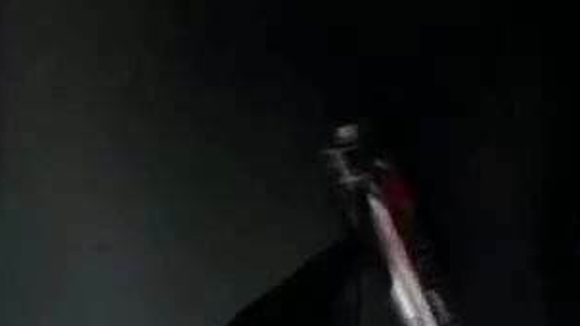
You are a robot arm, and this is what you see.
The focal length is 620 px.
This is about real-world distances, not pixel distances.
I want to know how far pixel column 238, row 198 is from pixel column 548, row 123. approx. 58 millimetres
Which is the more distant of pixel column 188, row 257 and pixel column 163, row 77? pixel column 188, row 257
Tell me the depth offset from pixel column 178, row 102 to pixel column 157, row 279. approx. 25 millimetres
